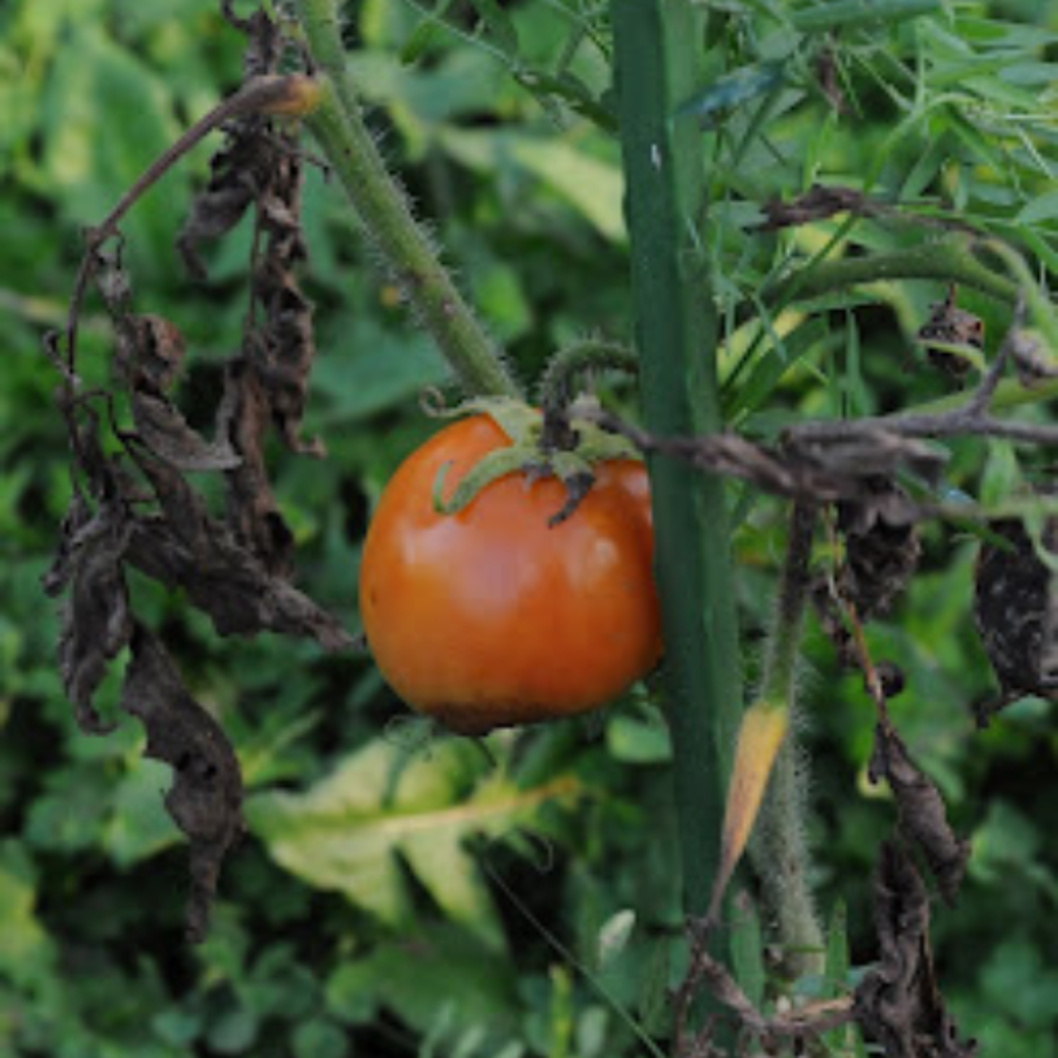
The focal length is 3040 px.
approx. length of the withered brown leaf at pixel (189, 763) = 7.2 centimeters.
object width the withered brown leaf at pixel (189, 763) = 2.0 centimeters.
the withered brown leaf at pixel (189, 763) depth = 70.6 centimeters.
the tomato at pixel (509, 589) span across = 6.4 centimeters.
